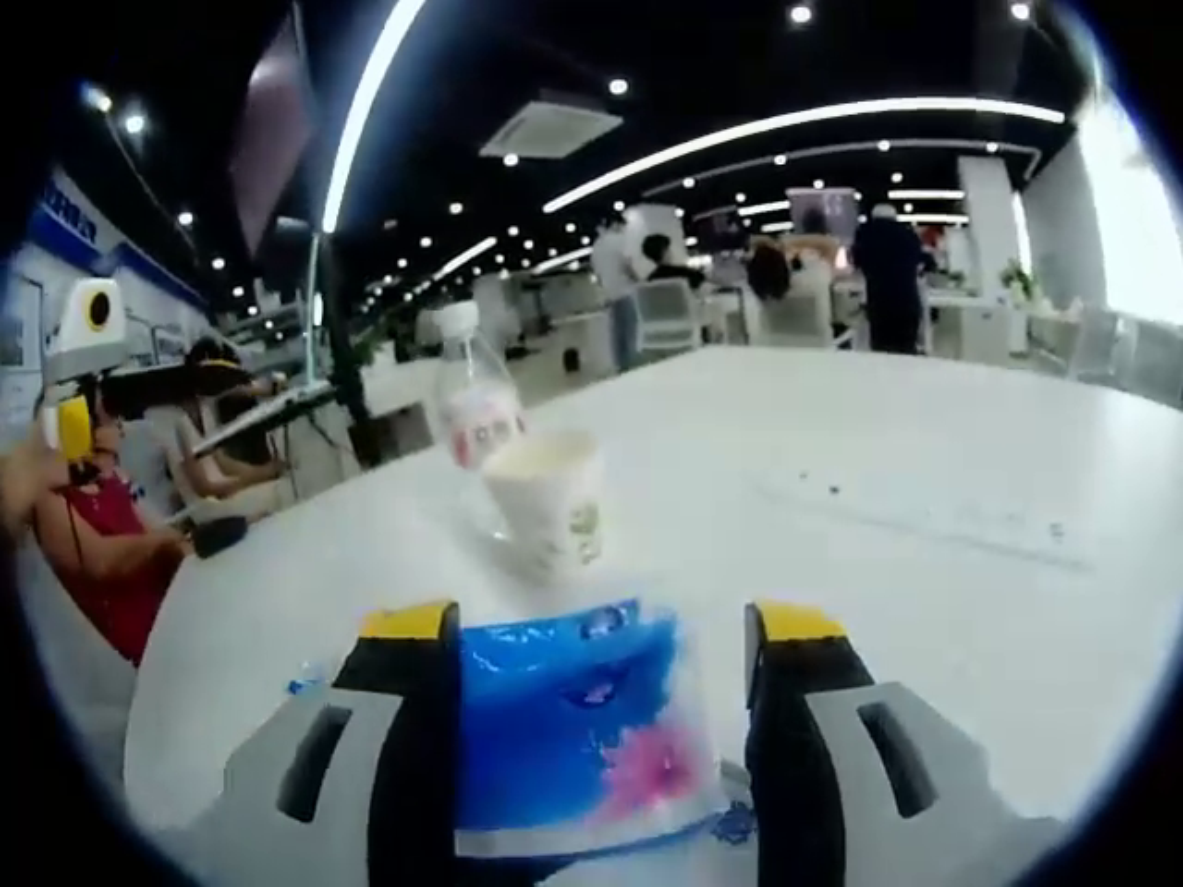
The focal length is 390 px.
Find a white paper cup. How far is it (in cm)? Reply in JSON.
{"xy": [544, 479], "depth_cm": 19.5}
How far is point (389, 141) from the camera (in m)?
2.236
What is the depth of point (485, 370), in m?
0.259
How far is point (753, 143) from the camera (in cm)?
344.2
